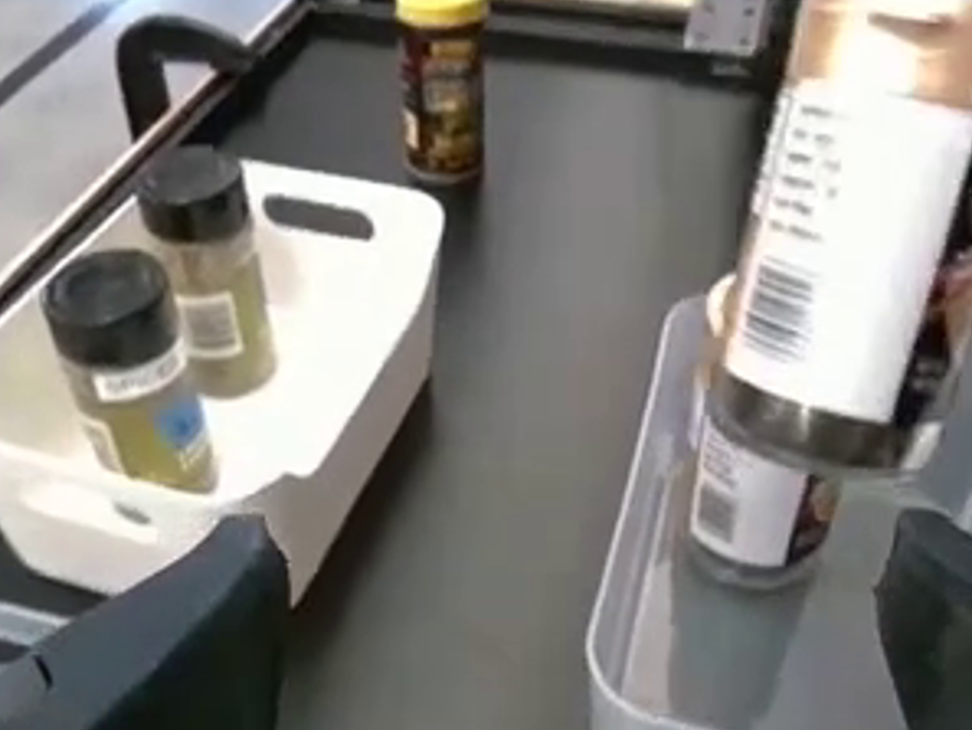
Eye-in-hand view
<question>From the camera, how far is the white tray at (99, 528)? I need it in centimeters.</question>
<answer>37.5 cm or so.</answer>
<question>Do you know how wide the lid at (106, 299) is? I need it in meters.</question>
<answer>Around 0.041 m, I'd say.</answer>
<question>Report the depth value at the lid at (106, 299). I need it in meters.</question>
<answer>The lid at (106, 299) sits about 0.376 m away.</answer>
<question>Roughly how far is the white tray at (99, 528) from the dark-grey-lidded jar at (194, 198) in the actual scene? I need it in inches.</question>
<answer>Straight line: 5.5 in.</answer>
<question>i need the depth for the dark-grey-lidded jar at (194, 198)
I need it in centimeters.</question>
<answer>I'd say 43.0 cm.</answer>
